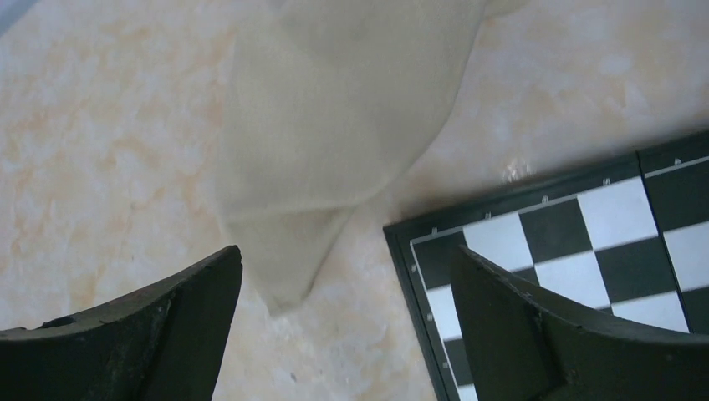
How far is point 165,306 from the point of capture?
0.284 ft

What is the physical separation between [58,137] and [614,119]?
455 millimetres

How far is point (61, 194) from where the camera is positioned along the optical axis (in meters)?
0.338

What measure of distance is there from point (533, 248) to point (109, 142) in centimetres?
35.5

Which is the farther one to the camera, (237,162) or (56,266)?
(56,266)

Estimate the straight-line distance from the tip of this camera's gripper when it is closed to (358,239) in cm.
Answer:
12.7

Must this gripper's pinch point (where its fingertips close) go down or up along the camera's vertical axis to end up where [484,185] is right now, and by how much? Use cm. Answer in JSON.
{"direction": "up", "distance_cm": 3.3}

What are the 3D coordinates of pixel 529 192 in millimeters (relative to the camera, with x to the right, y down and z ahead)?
(110, -7, 226)

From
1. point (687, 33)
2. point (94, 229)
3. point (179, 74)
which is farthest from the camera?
point (94, 229)

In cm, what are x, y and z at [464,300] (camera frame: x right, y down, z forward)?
(3.9, 3.5, 13.0)

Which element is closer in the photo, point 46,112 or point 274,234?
point 274,234

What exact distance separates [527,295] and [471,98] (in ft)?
0.608

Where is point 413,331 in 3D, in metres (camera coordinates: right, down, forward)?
(0.044, 0.097, 0.273)

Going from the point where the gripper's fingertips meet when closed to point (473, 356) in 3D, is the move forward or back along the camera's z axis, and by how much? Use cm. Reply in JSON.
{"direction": "back", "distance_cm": 3.0}

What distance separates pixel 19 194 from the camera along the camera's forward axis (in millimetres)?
350

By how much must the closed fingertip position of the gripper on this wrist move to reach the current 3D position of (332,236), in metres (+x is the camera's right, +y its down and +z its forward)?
(-0.013, 0.006, 0.131)

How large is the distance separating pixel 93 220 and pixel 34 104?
0.124m

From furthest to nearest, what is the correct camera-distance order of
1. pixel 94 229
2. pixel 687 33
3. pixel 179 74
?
pixel 94 229, pixel 179 74, pixel 687 33

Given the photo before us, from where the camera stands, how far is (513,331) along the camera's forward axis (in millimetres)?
91

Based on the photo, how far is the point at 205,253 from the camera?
0.308m

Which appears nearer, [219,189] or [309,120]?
[309,120]

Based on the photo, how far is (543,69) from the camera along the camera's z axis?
236 millimetres

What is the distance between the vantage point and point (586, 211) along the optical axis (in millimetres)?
220

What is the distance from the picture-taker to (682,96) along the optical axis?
8.66 inches

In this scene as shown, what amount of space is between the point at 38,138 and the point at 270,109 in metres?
0.240

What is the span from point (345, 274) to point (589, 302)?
164 millimetres

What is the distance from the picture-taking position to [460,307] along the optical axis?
13.4cm
